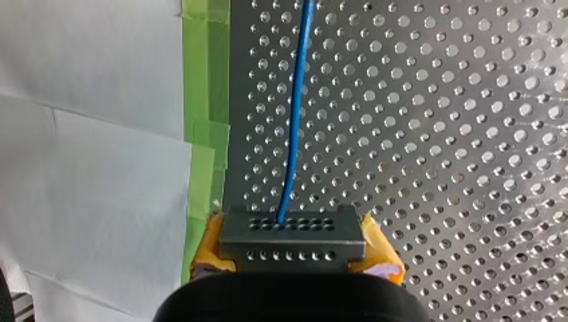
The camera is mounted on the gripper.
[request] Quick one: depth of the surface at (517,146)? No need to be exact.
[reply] It's 32 cm away.
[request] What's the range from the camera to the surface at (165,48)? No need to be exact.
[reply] The depth is 40 cm.
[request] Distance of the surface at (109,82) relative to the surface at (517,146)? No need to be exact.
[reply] Best guess: 40 cm.
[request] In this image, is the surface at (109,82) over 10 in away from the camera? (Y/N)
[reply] Y
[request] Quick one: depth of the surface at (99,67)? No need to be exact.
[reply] Maybe 44 cm.
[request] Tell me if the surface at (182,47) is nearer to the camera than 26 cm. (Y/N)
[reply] N
